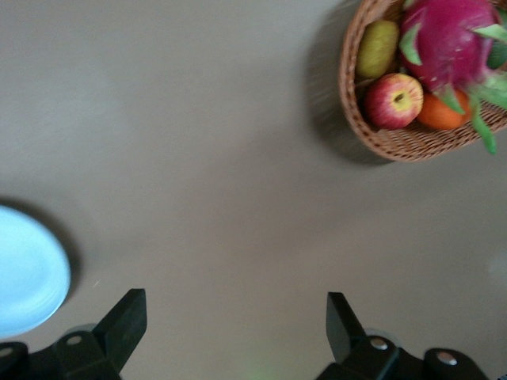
Out of the small round red-and-yellow apple and the light blue plate near (34,261), which is farther from where the gripper's fingertips are?
The light blue plate.
To get the magenta dragon fruit near (447,35) over to the light blue plate near (34,261), would it have to go right or left in the image?
Left.
Is the tool center point of the end effector to the right of the oval wicker basket near (414,142)?
Nope.
Answer up or down. In the frame, which way is the magenta dragon fruit near (447,35) from the small round red-and-yellow apple?
Up.
